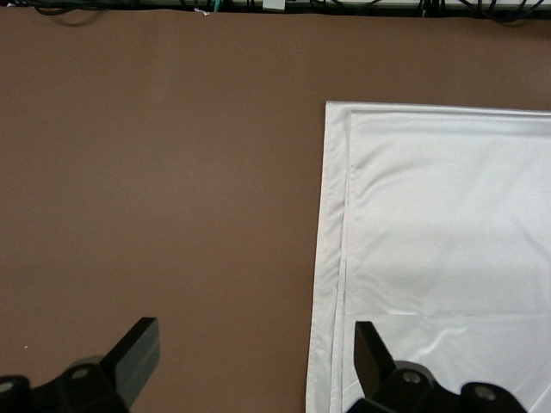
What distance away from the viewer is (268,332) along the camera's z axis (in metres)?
0.591

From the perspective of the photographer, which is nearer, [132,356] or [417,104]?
[132,356]

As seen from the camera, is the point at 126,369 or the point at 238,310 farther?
the point at 238,310

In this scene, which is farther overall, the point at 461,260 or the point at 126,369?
the point at 461,260

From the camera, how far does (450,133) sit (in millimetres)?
575

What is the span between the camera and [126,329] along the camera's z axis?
1.954 feet

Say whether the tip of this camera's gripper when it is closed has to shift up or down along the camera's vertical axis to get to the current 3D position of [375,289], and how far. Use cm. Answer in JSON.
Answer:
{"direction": "down", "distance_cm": 7.7}

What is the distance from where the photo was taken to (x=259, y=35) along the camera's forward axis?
23.08 inches

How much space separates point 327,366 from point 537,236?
432 millimetres

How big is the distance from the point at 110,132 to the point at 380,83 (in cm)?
48.5

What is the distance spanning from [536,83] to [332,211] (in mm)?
416

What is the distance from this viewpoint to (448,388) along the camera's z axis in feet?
1.911

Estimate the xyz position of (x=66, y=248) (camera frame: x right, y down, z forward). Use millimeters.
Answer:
(-382, 69, 597)

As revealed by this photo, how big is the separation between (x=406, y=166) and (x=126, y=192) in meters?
0.496

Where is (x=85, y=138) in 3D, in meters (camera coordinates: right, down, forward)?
(-0.346, -0.129, 0.594)

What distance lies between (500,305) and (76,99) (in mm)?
836

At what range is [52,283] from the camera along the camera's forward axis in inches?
23.56

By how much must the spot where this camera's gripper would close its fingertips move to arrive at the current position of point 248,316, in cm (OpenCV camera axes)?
(-4.3, 12.6, 42.7)

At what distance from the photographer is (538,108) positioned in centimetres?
57.3

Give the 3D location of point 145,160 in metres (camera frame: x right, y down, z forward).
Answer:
(-0.237, -0.089, 0.593)

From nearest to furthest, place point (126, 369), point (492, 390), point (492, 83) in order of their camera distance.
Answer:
point (492, 390) < point (126, 369) < point (492, 83)

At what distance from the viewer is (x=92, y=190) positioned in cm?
59.5

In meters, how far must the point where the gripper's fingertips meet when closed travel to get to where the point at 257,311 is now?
0.443

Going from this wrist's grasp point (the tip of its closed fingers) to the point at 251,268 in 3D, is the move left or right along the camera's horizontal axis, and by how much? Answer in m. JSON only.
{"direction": "left", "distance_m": 0.036}

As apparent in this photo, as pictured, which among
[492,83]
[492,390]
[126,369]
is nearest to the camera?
[492,390]

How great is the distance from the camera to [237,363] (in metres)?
0.592

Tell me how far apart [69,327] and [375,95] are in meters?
0.686
